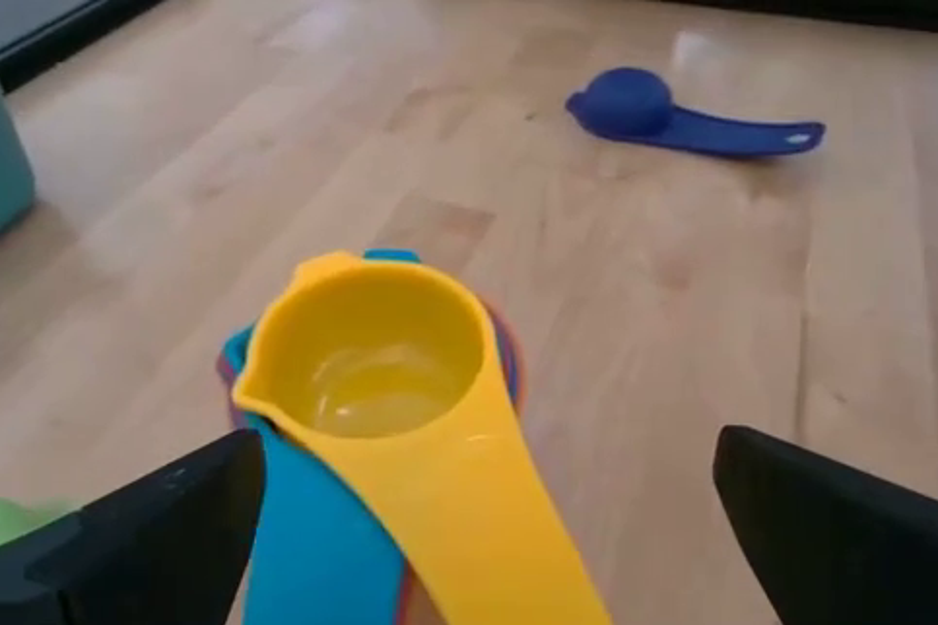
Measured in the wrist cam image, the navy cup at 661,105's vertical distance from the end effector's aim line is 7cm up.
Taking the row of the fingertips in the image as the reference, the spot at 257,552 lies below it.
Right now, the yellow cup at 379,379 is 9cm from the gripper tips.
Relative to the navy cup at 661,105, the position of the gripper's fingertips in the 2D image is lower.
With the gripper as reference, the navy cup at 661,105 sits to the right.
